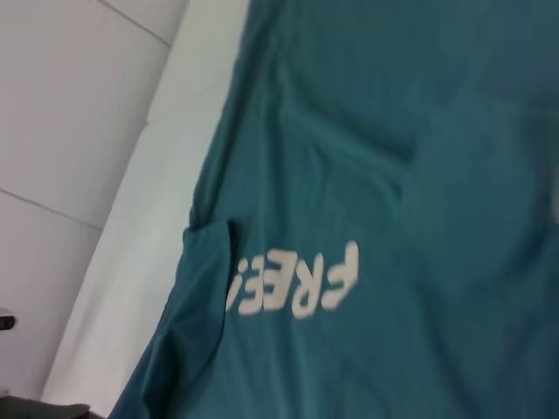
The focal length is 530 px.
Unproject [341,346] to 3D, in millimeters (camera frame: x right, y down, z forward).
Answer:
(38, 89, 355)

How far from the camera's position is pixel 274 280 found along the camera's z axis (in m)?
0.450

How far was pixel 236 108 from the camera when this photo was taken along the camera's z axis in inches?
25.76

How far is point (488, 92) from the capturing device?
1.142ft

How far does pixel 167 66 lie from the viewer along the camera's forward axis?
102.5cm

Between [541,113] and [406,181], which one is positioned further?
[406,181]

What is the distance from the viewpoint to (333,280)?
39.1cm

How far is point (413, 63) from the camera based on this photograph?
0.426m

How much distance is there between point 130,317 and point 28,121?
444mm

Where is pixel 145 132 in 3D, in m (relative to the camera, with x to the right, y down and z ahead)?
(-0.254, -0.147, 0.971)

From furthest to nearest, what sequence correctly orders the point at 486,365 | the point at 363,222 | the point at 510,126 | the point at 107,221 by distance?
the point at 107,221, the point at 363,222, the point at 510,126, the point at 486,365

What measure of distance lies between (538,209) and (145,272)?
539mm

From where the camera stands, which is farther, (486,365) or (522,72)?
(522,72)

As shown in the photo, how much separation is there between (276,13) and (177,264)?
0.341m

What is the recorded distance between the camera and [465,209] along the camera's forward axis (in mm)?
320

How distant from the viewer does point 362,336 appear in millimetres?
343

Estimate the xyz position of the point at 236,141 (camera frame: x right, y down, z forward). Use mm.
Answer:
(-57, -84, 630)

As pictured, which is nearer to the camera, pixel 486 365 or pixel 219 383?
pixel 486 365

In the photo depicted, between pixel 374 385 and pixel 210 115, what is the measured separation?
515 mm

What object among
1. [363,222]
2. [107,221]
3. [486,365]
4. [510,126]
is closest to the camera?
[486,365]

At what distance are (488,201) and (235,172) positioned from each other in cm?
34.2

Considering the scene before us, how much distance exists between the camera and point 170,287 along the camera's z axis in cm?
62.8

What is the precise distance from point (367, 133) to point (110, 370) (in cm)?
45.7
